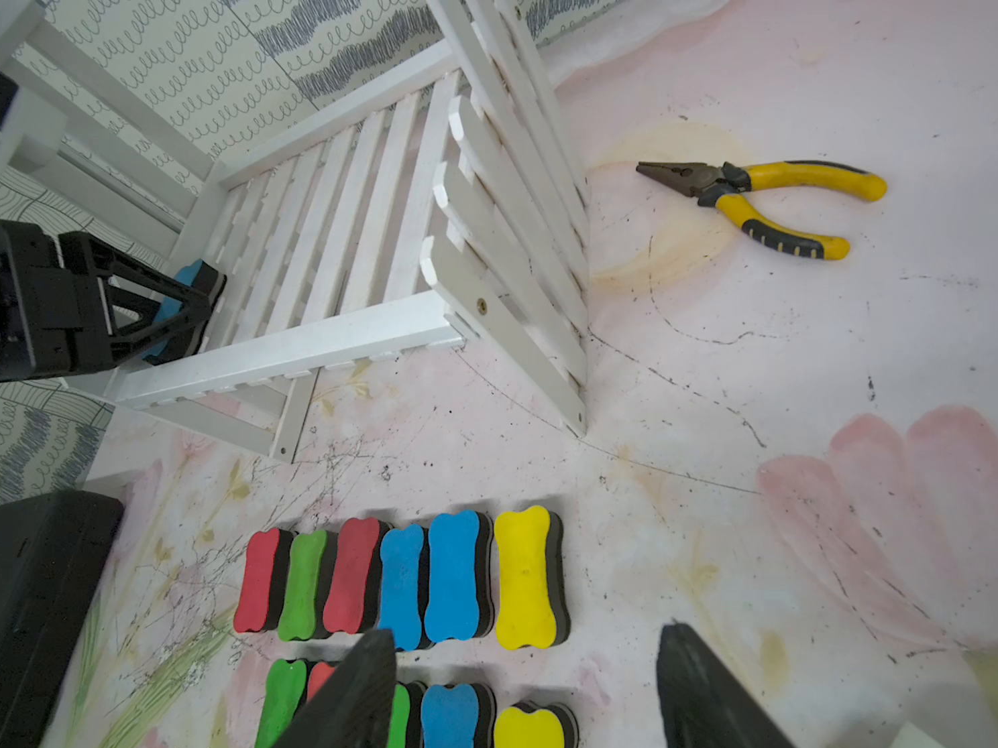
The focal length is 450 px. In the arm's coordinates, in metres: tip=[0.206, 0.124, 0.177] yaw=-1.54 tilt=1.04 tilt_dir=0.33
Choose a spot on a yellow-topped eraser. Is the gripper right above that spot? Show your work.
Yellow-topped eraser: at (530, 531)
Where the gripper would land: (670, 657)
Offset right in the image: about -0.067 m
Offset up in the image: about 0.059 m
Image right, in the arm's axes = (cos(yaw), sin(yaw)) = (cos(-1.54), sin(-1.54)) = (0.031, -1.000)
Image up, in the arm's axes = (-sin(yaw), cos(yaw)) = (1.000, 0.031)
Move = offset right * image right + offset up * image up = -0.067 * (0.031, -1.000) + 0.059 * (1.000, 0.031) = (0.057, 0.069) m
Goal = tip + move = (0.206, 0.124) + (0.057, 0.069) = (0.263, 0.193) m
Length of the move = sqrt(0.057^2 + 0.069^2) = 0.089 m
Lined up (within 0.02 m)? 0.089 >= 0.02, so no
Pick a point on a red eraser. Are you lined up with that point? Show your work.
Red eraser: at (257, 615)
Where the gripper would land: (670, 657)
Offset right in the image: about -0.297 m
Offset up in the image: about 0.023 m
Image right, in the arm's axes = (cos(yaw), sin(yaw)) = (cos(-1.54), sin(-1.54)) = (0.031, -1.000)
Image up, in the arm's axes = (-sin(yaw), cos(yaw)) = (1.000, 0.031)
Move = offset right * image right + offset up * image up = -0.297 * (0.031, -1.000) + 0.023 * (1.000, 0.031) = (0.014, 0.298) m
Goal = tip + move = (0.206, 0.124) + (0.014, 0.298) = (0.220, 0.422) m
Length of the move = sqrt(0.014^2 + 0.298^2) = 0.298 m
Lined up (within 0.02 m)? 0.298 >= 0.02, so no
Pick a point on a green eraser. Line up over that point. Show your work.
Green eraser: at (297, 624)
Where the gripper would land: (670, 657)
Offset right in the image: about -0.253 m
Offset up in the image: about 0.017 m
Image right, in the arm's axes = (cos(yaw), sin(yaw)) = (cos(-1.54), sin(-1.54)) = (0.031, -1.000)
Image up, in the arm's axes = (-sin(yaw), cos(yaw)) = (1.000, 0.031)
Move = offset right * image right + offset up * image up = -0.253 * (0.031, -1.000) + 0.017 * (1.000, 0.031) = (0.009, 0.254) m
Goal = tip + move = (0.206, 0.124) + (0.009, 0.254) = (0.215, 0.378) m
Length of the move = sqrt(0.009^2 + 0.254^2) = 0.254 m
Lined up to begin with (within 0.02 m)? 0.254 >= 0.02, so no
